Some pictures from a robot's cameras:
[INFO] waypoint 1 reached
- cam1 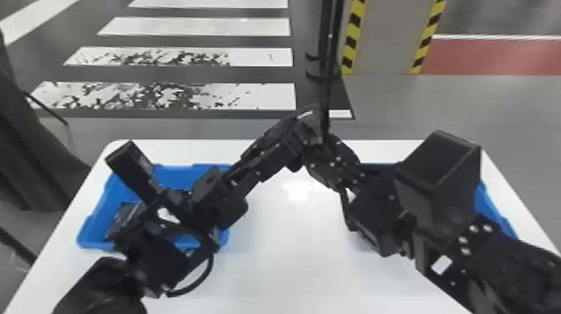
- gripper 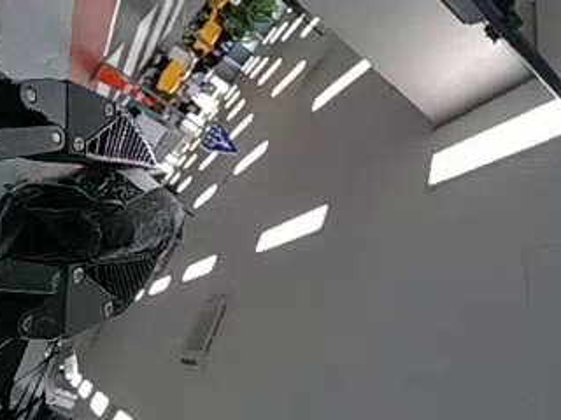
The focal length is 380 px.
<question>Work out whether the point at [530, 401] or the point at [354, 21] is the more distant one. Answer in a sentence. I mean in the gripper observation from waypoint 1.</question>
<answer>Measured from the camera, the farther of the point at [530, 401] and the point at [354, 21] is the point at [354, 21].</answer>
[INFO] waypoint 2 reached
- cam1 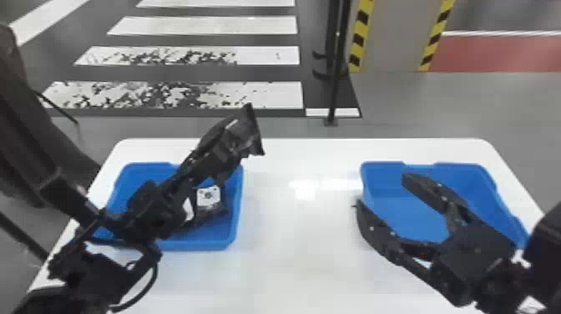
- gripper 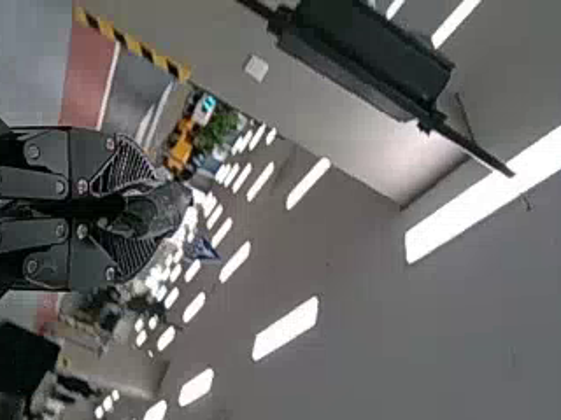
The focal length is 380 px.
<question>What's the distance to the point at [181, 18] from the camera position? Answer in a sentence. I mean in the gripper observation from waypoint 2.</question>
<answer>Seen from the camera, the point at [181, 18] lies at a depth of 2.27 m.</answer>
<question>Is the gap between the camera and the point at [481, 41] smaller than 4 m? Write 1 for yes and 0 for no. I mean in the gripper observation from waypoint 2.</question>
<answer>1</answer>
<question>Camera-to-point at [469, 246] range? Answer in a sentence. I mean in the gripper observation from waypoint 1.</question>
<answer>Relative to the camera, the point at [469, 246] sits at a depth of 1.95 m.</answer>
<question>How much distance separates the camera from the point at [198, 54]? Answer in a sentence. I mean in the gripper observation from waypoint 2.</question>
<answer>Measured from the camera, the point at [198, 54] is 2.42 m away.</answer>
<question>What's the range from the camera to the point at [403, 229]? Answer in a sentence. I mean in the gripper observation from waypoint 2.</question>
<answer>The distance between the camera and the point at [403, 229] comes out to 2.83 m.</answer>
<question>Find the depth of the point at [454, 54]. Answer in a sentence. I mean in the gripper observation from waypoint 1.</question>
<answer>The distance from the camera to the point at [454, 54] is 2.33 m.</answer>
